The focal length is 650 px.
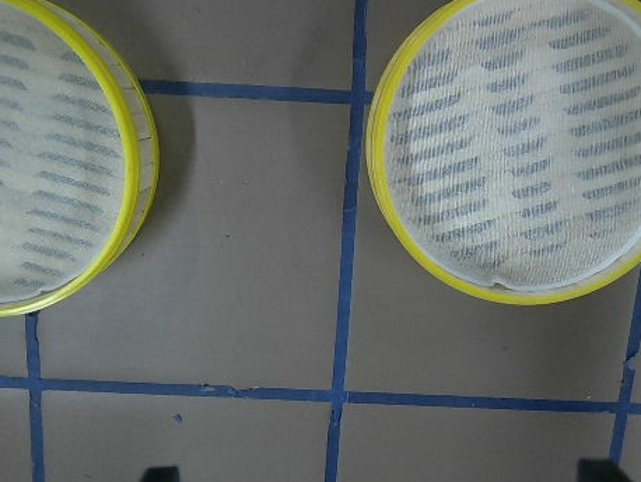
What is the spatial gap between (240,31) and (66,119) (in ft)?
0.45

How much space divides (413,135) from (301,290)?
0.15 m

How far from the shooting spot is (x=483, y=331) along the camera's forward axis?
521 millimetres

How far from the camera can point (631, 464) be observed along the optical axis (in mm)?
545

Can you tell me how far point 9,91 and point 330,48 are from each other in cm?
22.8

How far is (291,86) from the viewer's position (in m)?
0.48

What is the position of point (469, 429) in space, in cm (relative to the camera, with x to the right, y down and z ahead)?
(12.4, 15.7, 53.8)

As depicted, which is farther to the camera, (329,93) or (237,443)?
(237,443)

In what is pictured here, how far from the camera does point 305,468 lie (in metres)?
0.54

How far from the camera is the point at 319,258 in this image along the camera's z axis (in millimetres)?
507

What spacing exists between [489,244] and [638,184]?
11.6 centimetres

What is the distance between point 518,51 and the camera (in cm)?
45.2

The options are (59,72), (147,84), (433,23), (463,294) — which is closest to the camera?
(433,23)

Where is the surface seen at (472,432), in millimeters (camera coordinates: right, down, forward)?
(127, 159, 538)

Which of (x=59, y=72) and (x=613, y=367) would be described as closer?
(x=59, y=72)

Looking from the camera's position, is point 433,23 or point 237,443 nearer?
point 433,23

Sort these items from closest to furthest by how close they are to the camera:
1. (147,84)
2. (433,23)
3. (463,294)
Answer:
(433,23), (147,84), (463,294)

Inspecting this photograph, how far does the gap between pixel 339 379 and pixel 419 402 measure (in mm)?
69

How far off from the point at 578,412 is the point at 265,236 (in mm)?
298

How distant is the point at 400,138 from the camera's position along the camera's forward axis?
18.25 inches

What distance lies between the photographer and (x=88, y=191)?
0.47 metres

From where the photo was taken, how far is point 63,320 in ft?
1.69

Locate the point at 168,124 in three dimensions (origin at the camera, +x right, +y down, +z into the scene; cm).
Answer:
(-11.3, -8.7, 48.2)
